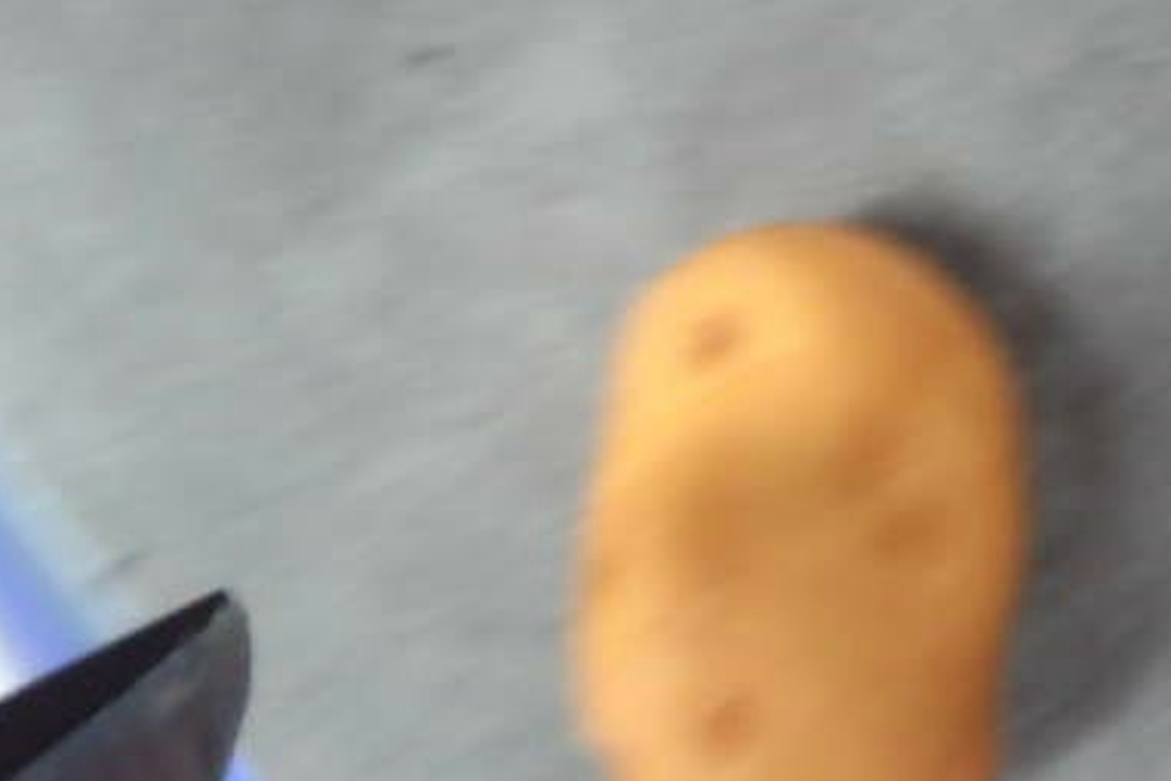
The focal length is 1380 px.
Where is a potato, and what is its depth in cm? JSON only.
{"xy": [803, 533], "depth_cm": 16.9}
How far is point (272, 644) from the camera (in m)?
0.242
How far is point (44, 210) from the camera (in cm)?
25.1
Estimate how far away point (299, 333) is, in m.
0.240
